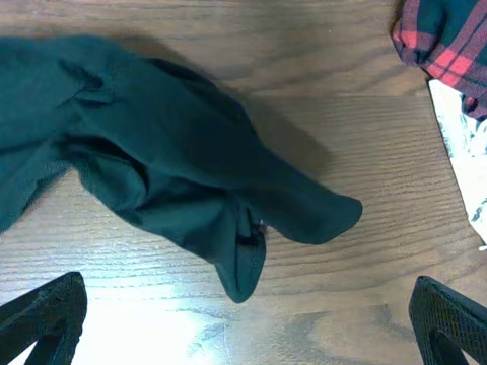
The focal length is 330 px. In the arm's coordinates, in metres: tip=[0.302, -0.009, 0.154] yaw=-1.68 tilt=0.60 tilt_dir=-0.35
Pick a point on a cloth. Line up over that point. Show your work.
Cloth: at (46, 105)
Going straight down, the gripper lands at: (214, 257)
Offset right in the picture ≈ -0.122 m
Offset up in the picture ≈ 0.106 m
Picture right, in the arm's axes = (cos(yaw), sin(yaw)) = (cos(-1.68), sin(-1.68)) = (-0.109, -0.994)
Picture up, in the arm's axes = (-sin(yaw), cos(yaw)) = (0.994, -0.109)
Move = offset right * picture right + offset up * picture up = -0.122 * (-0.109, -0.994) + 0.106 * (0.994, -0.109) = (0.119, 0.110) m
Target = tip + move = (0.302, -0.009) + (0.119, 0.110) = (0.421, 0.101) m
Length of the move = sqrt(0.119^2 + 0.110^2) = 0.162 m
Lined up before moving (within 0.02 m)? 0.162 >= 0.02, so no
